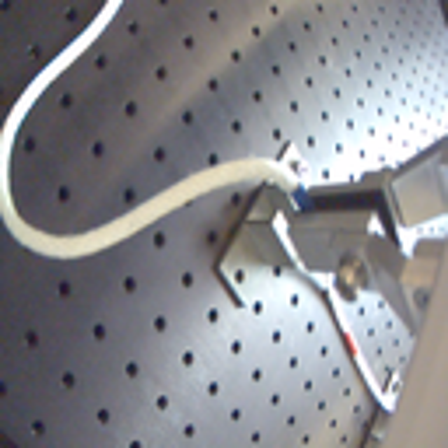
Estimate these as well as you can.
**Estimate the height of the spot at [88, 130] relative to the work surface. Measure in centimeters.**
About 0.0 cm

